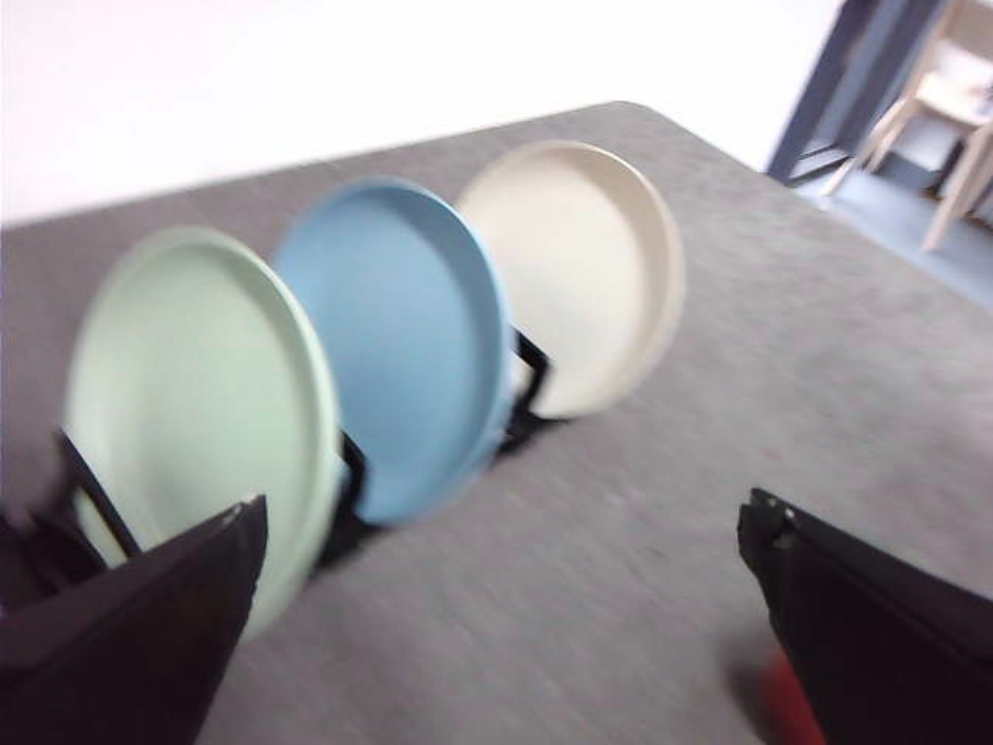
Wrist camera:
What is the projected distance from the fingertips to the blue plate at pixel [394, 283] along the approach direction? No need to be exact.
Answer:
33 centimeters
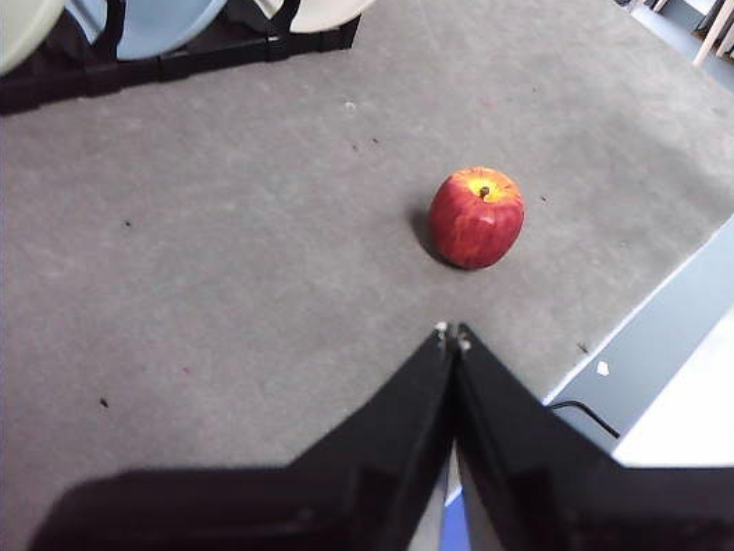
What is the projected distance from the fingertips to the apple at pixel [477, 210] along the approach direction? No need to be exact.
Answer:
31 centimeters
